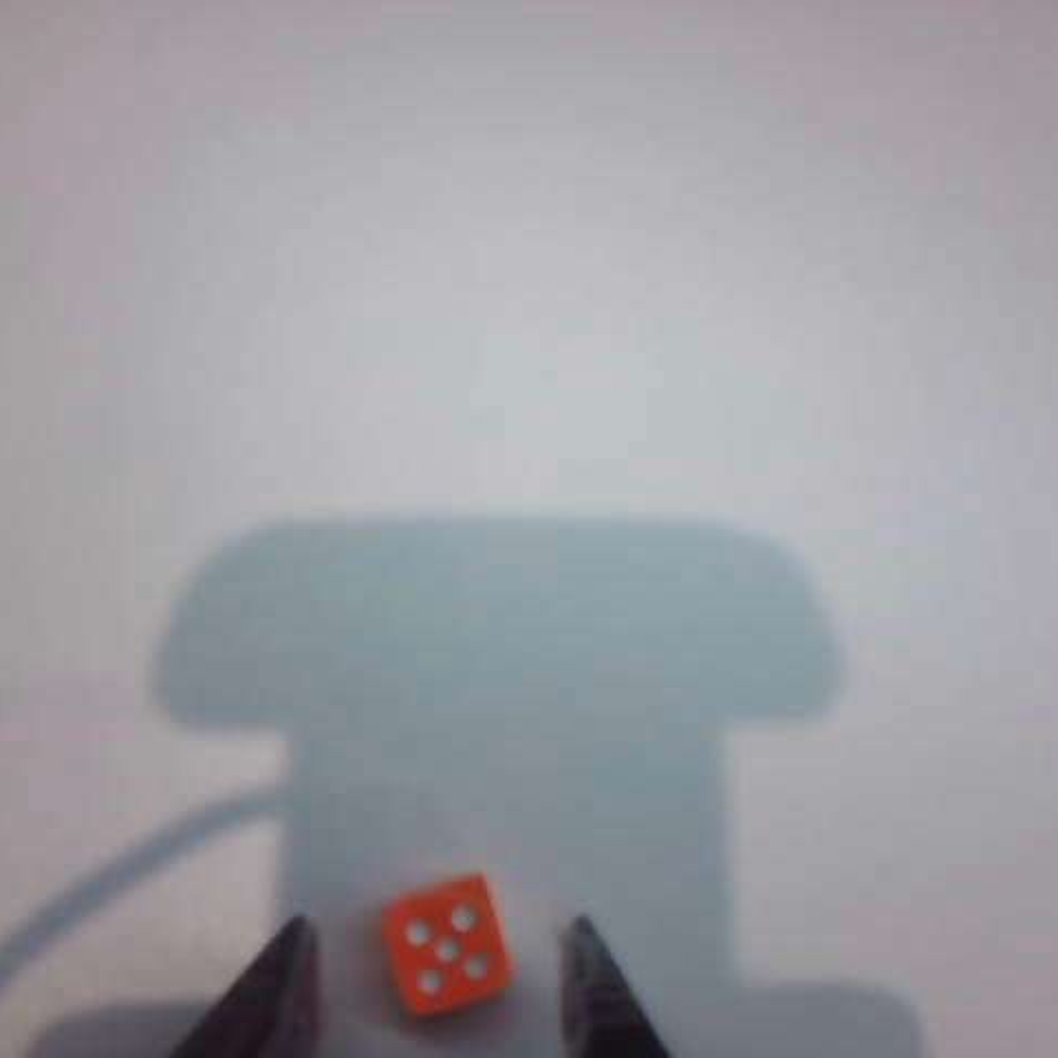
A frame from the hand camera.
Guess how far the orange die is from the lens. (in cm) approx. 10.8cm
I'm curious how wide the orange die is. (in cm) approx. 1.2cm
